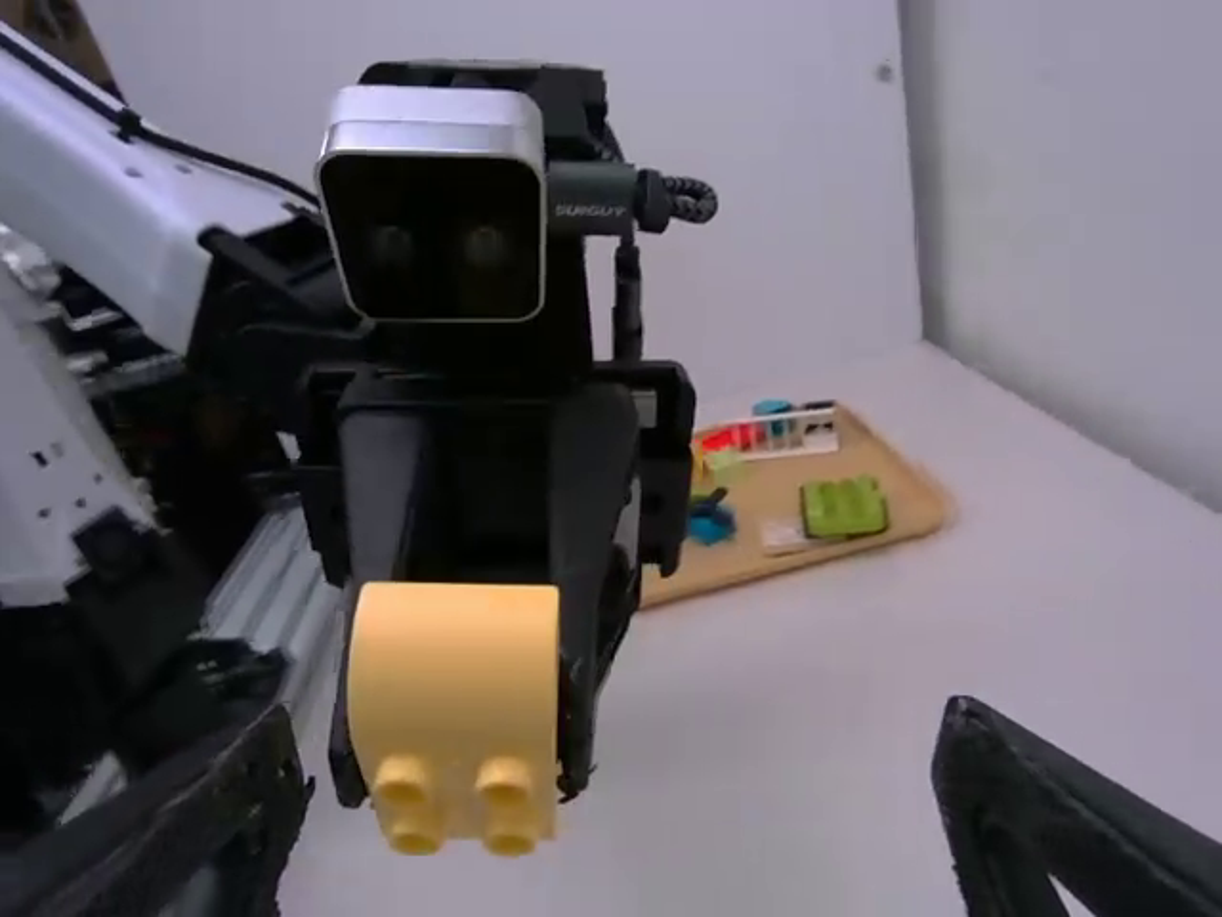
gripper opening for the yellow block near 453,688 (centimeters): 3.2
